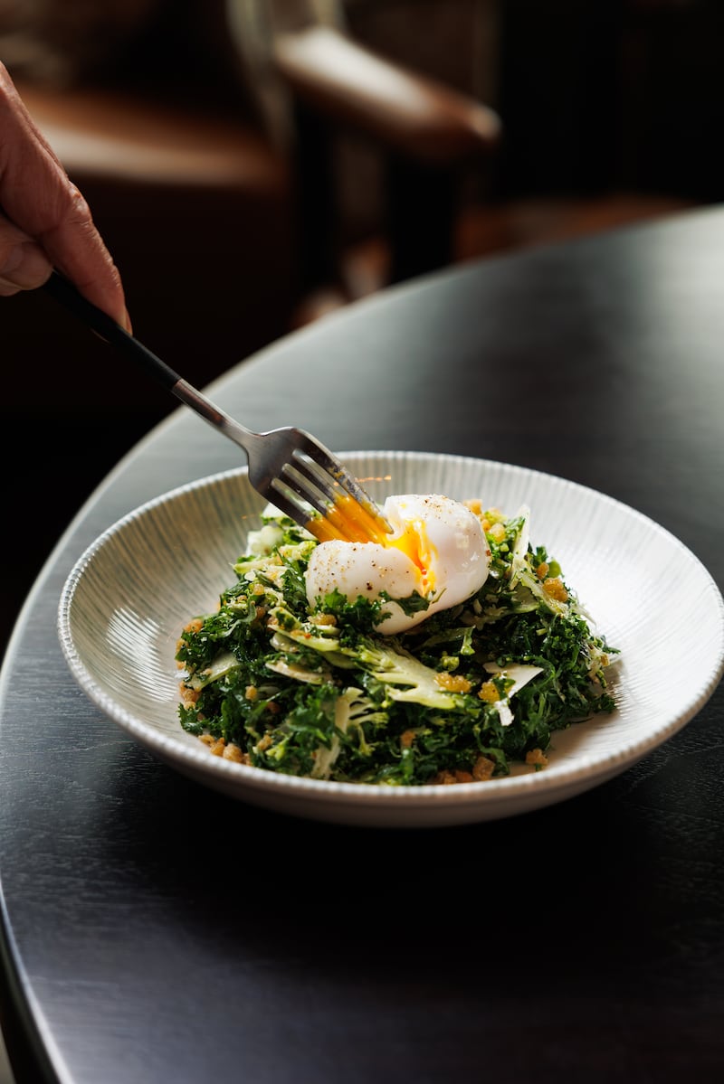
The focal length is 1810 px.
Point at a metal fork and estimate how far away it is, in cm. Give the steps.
Position in the image: (267, 453)
Edges: (45, 284), (381, 538)
Size in the image = √((381 - 45)² + (538 - 284)²) = 421 px
True size ≈ 15.2 cm
Depth = focal length × true size / size in the image = 1810 × 15.2 / 421 = 65.3 cm
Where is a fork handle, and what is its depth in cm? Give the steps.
Position in the image: (146, 358)
Edges: (48, 279), (250, 442)
Size in the image = √((250 - 48)² + (442 - 279)²) = 260 px
True size ≈ 9.3 cm
Depth = focal length × true size / size in the image = 1810 × 9.3 / 260 = 64.7 cm
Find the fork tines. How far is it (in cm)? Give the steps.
Position in the image: (325, 494)
Edges: (287, 459), (381, 541)
Size in the image = √((381 - 287)² + (541 - 459)²) = 125 px
True size ≈ 4.5 cm
Depth = focal length × true size / size in the image = 1810 × 4.5 / 125 = 65.2 cm
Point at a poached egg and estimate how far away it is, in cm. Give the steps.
Position in the image: (406, 560)
Edges: (306, 587), (484, 539)
Size in the image = √((484 - 306)² + (587 - 539)²) = 184 px
True size ≈ 6.2 cm
Depth = focal length × true size / size in the image = 1810 × 6.2 / 184 = 61.0 cm
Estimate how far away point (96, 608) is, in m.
0.630
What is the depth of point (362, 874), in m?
0.550
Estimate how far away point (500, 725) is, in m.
0.575
